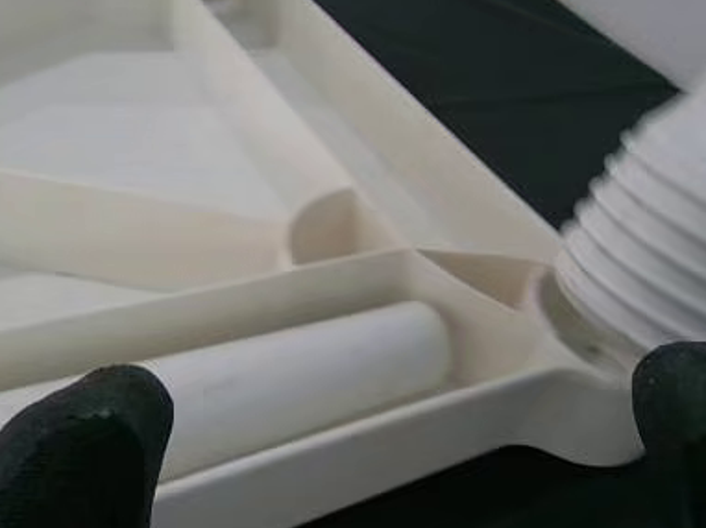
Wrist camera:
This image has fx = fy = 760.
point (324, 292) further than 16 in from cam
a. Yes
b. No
b. No
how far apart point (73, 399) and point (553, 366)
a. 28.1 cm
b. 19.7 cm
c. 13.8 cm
c. 13.8 cm
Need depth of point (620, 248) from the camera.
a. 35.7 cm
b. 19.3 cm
b. 19.3 cm
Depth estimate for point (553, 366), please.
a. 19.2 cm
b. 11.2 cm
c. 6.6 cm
a. 19.2 cm
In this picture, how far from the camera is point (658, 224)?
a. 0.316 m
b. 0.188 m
b. 0.188 m
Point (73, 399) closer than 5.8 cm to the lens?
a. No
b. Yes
a. No
